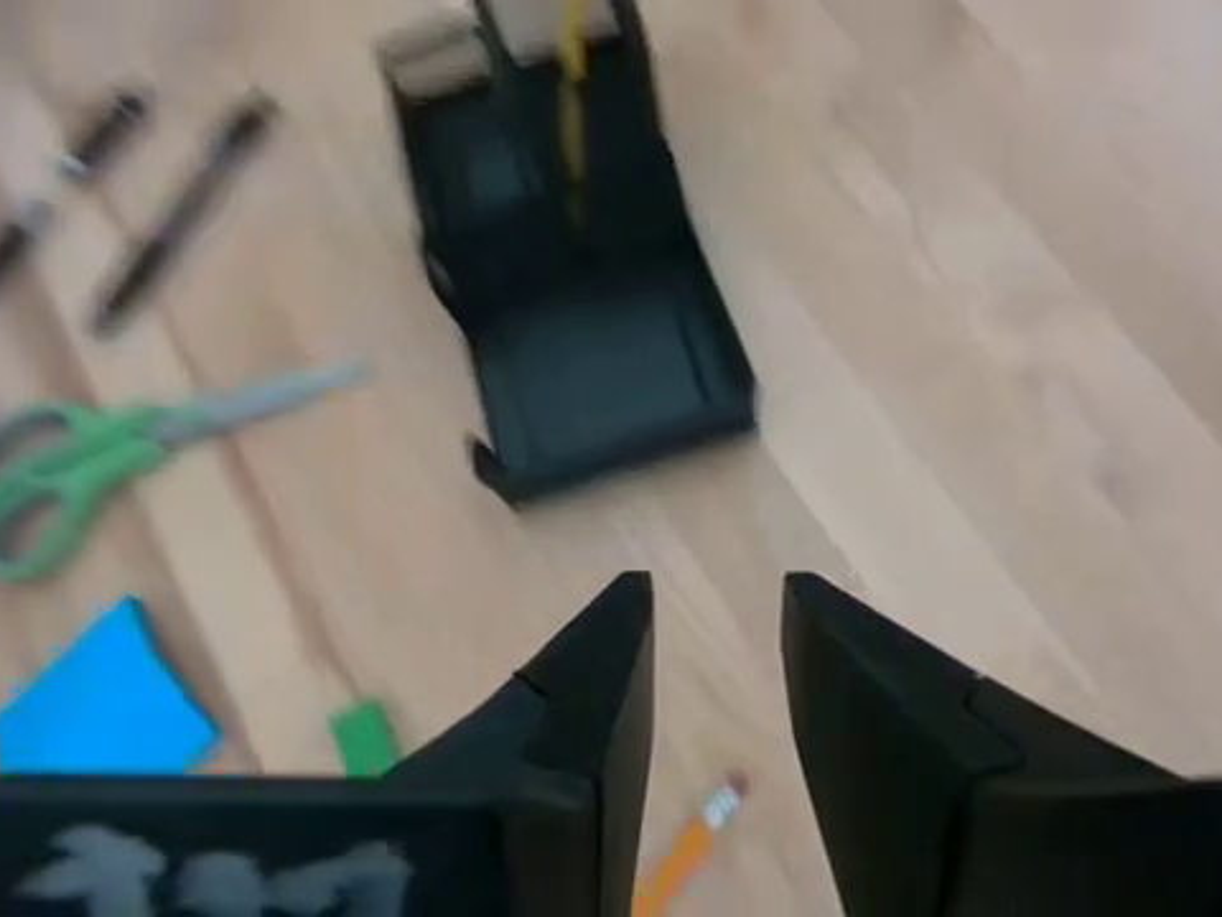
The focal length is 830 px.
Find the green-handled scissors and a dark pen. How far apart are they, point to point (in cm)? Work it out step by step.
Green-handled scissors: at (47, 462), depth ≈ 35.7 cm
Dark pen: at (238, 136), depth ≈ 39.4 cm
Difference across the image ≈ 17.0 cm
Depth difference = 39.4 − 35.7 = 3.7 cm
Straight-line distance = √(difference across the image² + depth difference²) = √(17.0² + 3.7²) = 17.4 cm
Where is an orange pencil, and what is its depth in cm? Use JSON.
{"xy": [696, 839], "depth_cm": 29.5}
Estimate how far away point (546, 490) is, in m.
0.33
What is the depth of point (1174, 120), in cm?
33.6
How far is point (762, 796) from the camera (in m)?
0.30
